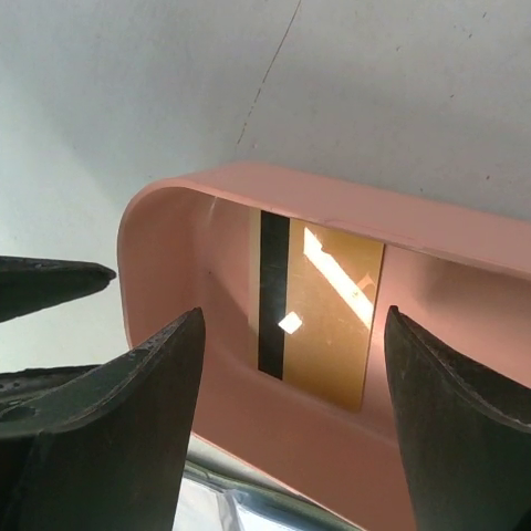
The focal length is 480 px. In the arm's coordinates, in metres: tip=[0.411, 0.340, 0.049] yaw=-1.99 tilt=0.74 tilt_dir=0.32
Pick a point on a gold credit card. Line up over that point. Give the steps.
Gold credit card: at (315, 264)
Spot straight below the gripper: (334, 289)
Error right in the image ≈ -0.008 m
Error up in the image ≈ 0.008 m
Image right, in the arm's axes = (cos(yaw), sin(yaw)) = (cos(-1.99), sin(-1.99)) = (-0.407, -0.913)
Image up, in the arm's axes = (-sin(yaw), cos(yaw)) = (0.913, -0.407)
Move = error right * image right + error up * image up = -0.008 * (-0.407, -0.913) + 0.008 * (0.913, -0.407) = (0.011, 0.004) m
Target = tip + move = (0.411, 0.340) + (0.011, 0.004) = (0.422, 0.344) m
Distance to move = sqrt(0.011^2 + 0.004^2) = 0.012 m
Already lined up (within 0.02 m)? 0.012 < 0.02, so yes
